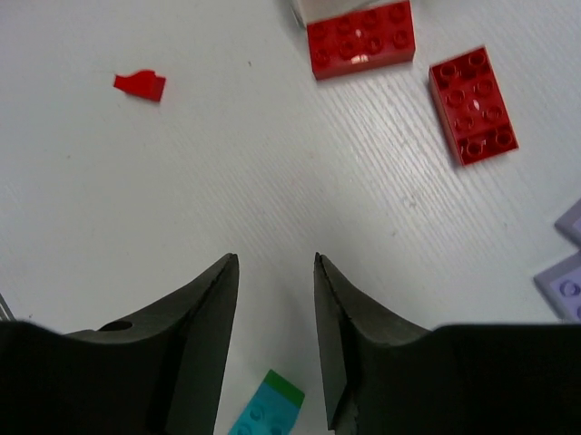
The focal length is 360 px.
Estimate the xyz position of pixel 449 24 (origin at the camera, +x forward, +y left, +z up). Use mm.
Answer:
(223, -101, 126)

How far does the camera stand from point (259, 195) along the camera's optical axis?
258mm

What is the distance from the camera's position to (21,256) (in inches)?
12.28

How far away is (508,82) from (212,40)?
0.202 m

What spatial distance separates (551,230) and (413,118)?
110mm

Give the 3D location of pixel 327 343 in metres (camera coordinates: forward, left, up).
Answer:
(0.100, -0.010, -0.034)

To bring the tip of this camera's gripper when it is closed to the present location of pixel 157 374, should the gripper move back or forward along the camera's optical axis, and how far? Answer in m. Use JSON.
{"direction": "back", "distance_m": 0.089}

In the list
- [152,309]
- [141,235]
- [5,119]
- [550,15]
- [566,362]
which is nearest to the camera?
[566,362]

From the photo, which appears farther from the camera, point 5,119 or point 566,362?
point 5,119

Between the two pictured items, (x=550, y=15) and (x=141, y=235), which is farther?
(x=141, y=235)

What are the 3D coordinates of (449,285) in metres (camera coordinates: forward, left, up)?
(0.231, -0.104, -0.041)

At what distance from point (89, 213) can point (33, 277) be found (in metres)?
0.085

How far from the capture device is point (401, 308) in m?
0.239

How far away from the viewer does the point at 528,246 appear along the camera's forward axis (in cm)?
21.9

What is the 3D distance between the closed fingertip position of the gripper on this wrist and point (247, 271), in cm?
11.8

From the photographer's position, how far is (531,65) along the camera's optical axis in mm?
214

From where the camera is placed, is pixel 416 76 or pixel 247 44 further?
pixel 247 44

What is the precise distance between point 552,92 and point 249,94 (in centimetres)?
19.3

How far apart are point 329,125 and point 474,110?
3.49 inches

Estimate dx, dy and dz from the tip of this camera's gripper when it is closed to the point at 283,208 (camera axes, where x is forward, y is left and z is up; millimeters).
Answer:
(104, -1, 26)

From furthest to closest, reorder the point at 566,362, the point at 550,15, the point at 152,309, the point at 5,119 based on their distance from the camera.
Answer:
the point at 5,119 > the point at 550,15 > the point at 152,309 > the point at 566,362

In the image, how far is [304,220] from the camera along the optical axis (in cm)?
25.1

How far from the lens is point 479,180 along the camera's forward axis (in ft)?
0.734

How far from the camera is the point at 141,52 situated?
0.897 ft

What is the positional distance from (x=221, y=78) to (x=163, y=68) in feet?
0.162

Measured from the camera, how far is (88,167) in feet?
0.953

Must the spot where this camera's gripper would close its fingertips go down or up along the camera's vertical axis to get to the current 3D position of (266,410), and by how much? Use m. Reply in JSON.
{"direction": "down", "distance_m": 0.104}
